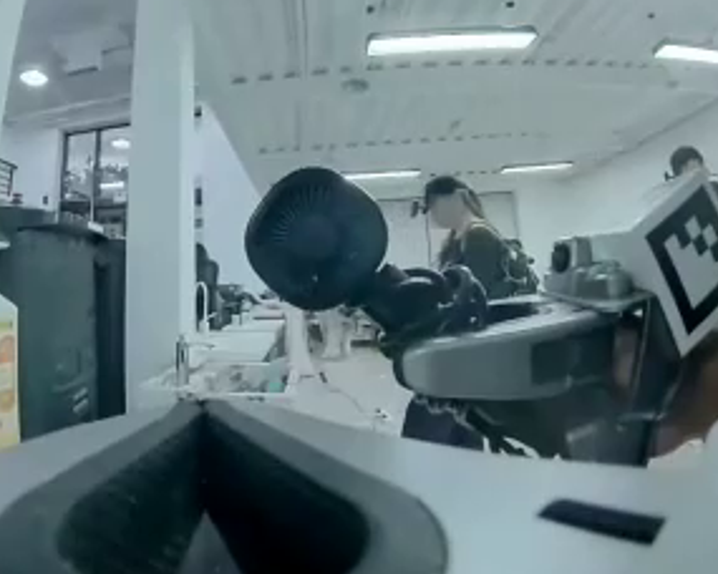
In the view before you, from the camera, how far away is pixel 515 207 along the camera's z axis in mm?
5061

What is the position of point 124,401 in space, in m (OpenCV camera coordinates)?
(-0.905, 0.520, 1.362)

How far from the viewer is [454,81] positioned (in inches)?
130.69

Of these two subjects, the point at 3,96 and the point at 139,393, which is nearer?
the point at 3,96

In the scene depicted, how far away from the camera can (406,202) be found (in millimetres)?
4717

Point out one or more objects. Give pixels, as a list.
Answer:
- hair dryer [321,235]

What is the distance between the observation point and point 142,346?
132.3cm

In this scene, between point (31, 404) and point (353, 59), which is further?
point (353, 59)

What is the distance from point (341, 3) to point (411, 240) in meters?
3.036

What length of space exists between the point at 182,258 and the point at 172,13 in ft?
3.887

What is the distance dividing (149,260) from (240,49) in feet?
6.734

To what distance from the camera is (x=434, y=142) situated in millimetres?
4388

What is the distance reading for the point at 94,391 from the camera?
3.698ft

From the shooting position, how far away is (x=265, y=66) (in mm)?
2776

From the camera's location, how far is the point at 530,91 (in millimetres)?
3534

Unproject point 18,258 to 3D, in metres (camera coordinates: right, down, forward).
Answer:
(-0.867, -0.037, 0.725)

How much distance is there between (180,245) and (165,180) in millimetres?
284
